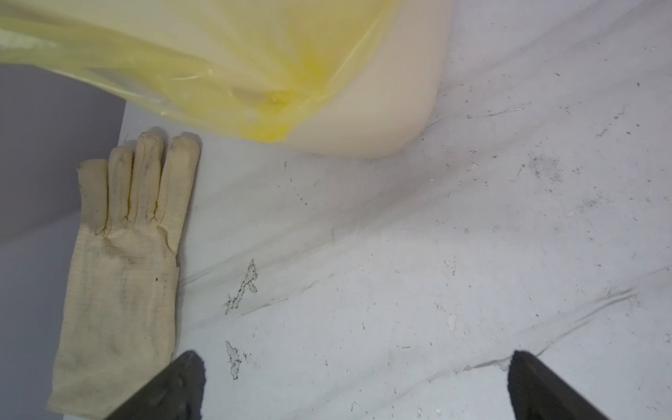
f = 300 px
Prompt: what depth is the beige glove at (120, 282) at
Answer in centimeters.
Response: 30.0 centimeters from the camera.

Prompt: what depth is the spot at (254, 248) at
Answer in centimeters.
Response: 27.3 centimeters from the camera.

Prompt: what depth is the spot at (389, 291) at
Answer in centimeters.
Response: 23.0 centimeters from the camera.

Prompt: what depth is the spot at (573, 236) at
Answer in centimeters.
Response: 19.5 centimeters from the camera.

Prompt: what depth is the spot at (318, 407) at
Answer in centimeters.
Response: 23.5 centimeters from the camera.

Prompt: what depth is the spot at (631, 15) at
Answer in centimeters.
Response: 20.1 centimeters from the camera.

